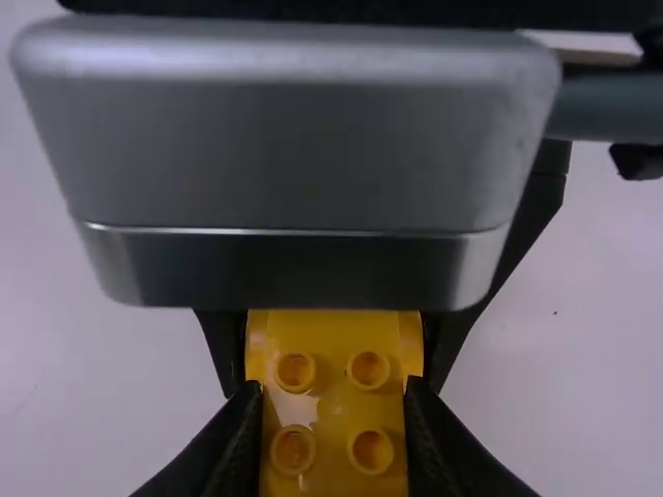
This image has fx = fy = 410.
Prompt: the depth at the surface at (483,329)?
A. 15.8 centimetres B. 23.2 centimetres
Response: A

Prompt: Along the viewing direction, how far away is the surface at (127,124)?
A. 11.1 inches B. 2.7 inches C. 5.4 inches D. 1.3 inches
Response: D

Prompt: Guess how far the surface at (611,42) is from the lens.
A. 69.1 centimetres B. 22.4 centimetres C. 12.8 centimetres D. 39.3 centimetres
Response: B

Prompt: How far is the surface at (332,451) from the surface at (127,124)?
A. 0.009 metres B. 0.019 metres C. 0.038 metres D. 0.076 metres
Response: D

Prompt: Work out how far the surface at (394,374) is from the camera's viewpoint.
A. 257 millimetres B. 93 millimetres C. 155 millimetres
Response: B

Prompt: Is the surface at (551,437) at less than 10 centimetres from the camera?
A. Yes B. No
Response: B

